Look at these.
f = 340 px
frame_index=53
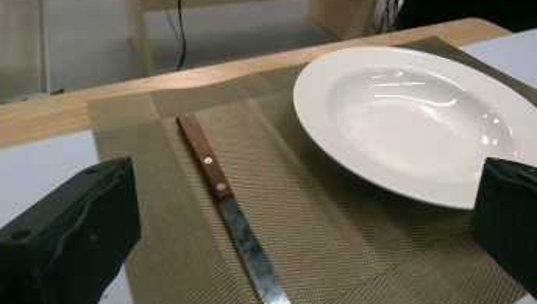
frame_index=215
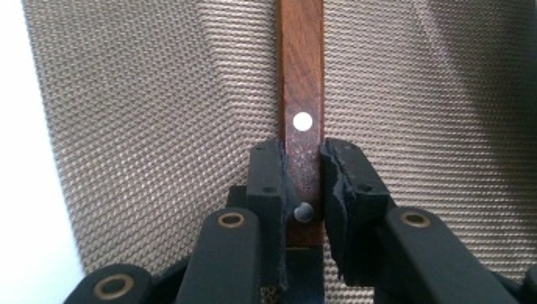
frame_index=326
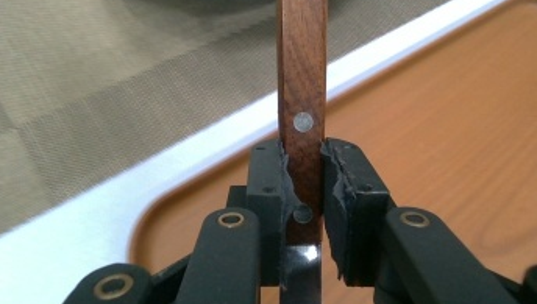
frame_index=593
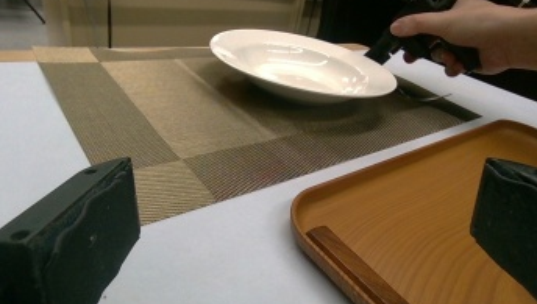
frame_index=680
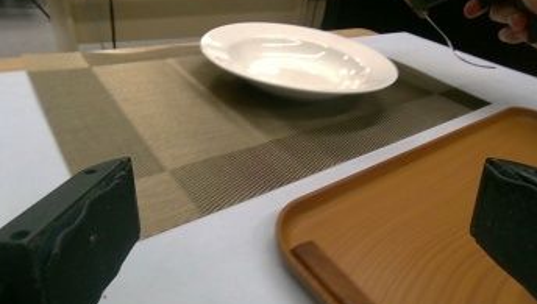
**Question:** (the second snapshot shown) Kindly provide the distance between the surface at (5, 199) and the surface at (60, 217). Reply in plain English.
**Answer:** Around 1.7 cm.

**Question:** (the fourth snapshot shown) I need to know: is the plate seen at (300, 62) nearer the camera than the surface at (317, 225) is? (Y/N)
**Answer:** N

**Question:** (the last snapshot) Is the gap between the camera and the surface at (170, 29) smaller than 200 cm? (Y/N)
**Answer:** Y

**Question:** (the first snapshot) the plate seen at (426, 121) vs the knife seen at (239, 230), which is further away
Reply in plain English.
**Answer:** Looks like the plate.

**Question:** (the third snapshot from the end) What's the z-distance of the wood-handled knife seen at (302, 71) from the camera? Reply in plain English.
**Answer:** Around 9.3 cm.

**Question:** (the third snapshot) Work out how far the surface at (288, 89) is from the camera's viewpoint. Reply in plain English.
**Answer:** The camera is 9.4 cm from the surface at (288, 89).

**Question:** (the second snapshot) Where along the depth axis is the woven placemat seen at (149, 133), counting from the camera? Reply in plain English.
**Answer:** Roughly 11.2 cm from the viewpoint.

